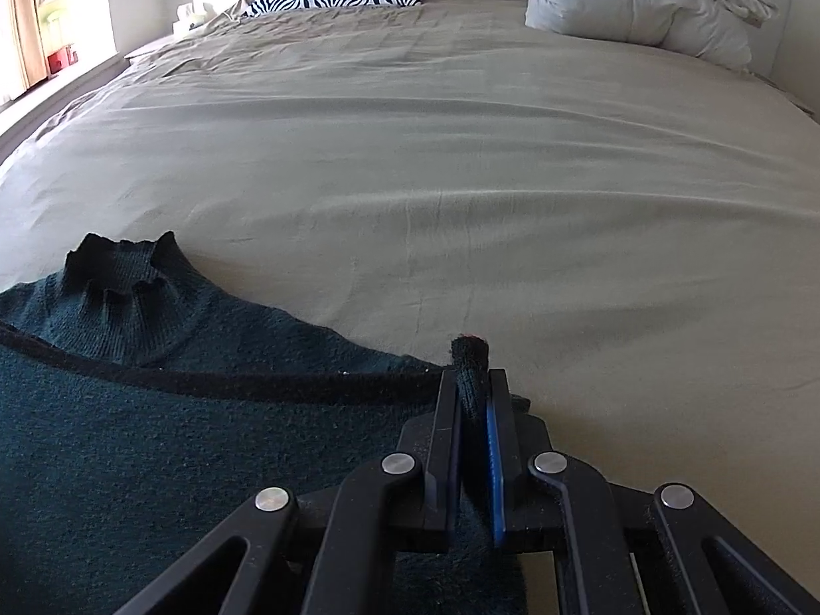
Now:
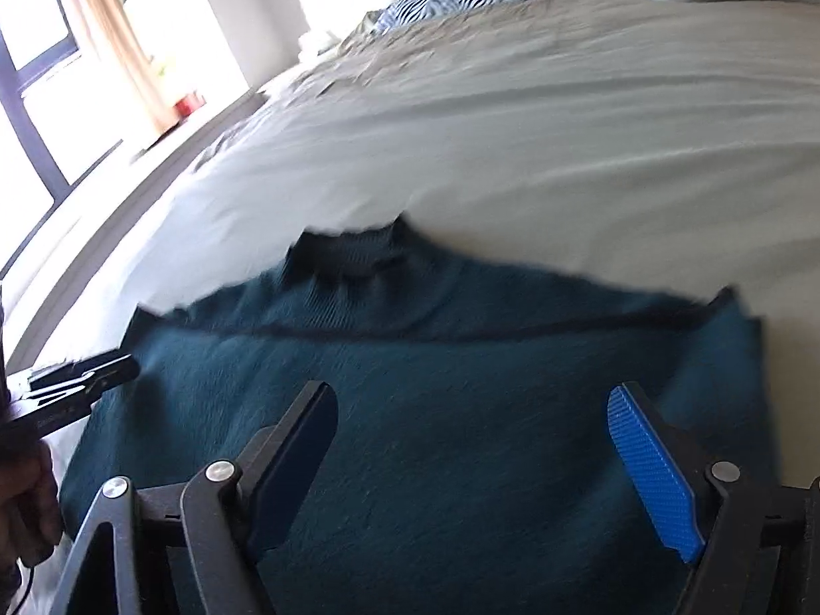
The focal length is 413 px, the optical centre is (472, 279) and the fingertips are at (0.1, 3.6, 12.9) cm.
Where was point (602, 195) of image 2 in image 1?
[383, 232]
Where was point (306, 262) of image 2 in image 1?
[83, 269]
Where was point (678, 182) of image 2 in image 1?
[469, 224]
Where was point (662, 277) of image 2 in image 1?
[420, 337]
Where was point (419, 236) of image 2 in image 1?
[181, 258]
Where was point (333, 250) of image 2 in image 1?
[108, 260]
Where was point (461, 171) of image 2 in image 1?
[256, 185]
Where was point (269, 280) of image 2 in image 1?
[53, 285]
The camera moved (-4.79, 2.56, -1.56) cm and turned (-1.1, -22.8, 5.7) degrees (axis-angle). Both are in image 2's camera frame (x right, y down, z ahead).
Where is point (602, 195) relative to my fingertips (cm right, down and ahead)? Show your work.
Match in image 1: (383, 232)
Lens distortion: too large to triangulate
Depth ≈ 28.6 cm
Right of the camera ≈ 9.4 cm
Down from the camera ≈ -6.1 cm
From the fingertips = (right, down, depth) - fingertips = (9.4, -6.1, 28.6) - (0.1, 3.6, 12.9) = (9.3, -9.7, 15.7) cm
Would the fingertips close on that exact spot? no
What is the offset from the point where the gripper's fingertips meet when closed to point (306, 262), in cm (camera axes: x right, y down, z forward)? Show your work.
Match in image 1: (83, 269)
Lens distortion: too large to triangulate
Depth ≈ 30.8 cm
Right of the camera ≈ -13.2 cm
Down from the camera ≈ -1.4 cm
From the fingertips = (right, down, depth) - fingertips = (-13.2, -1.4, 30.8) - (0.1, 3.6, 12.9) = (-13.3, -5.0, 17.9) cm
Would the fingertips close on that exact spot? no
